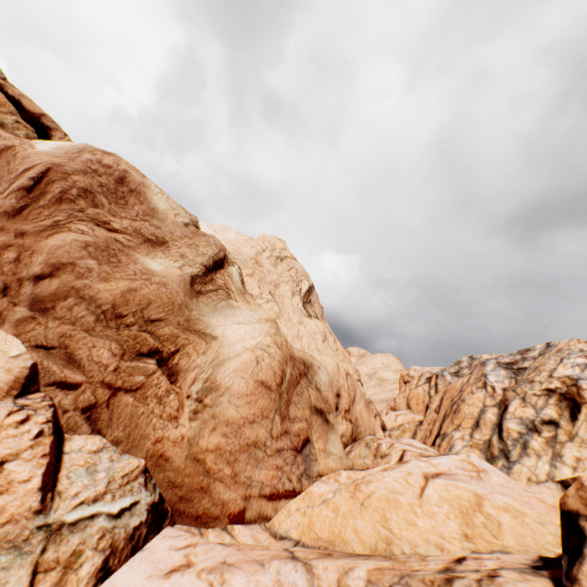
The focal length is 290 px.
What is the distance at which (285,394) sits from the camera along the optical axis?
11117 mm

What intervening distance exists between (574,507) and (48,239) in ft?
47.9

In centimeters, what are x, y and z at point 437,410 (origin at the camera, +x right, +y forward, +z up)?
(1424, 2911, -1160)

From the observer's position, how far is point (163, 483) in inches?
349

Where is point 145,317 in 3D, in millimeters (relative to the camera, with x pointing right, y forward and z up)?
(-4909, 9727, -805)

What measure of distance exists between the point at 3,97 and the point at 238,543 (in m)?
35.7

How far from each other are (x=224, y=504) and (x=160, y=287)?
7.53 metres

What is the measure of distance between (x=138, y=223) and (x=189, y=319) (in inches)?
183

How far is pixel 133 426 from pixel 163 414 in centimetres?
87

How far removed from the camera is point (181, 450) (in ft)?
29.4

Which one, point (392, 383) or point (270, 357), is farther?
point (392, 383)

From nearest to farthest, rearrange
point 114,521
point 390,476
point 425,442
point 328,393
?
point 114,521 < point 390,476 < point 328,393 < point 425,442

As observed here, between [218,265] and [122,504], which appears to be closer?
[122,504]

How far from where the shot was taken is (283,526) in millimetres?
9523

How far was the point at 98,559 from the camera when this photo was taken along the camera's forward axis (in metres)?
6.37

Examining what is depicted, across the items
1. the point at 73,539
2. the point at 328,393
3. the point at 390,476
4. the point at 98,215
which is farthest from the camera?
the point at 328,393

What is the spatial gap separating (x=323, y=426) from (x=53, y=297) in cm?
1114

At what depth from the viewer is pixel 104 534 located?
6656mm

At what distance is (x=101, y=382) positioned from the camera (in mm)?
8727

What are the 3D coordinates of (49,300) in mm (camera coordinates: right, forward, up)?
(-7422, 8945, -210)

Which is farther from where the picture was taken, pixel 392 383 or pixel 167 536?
pixel 392 383

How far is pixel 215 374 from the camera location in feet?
32.7

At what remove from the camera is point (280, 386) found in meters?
10.8
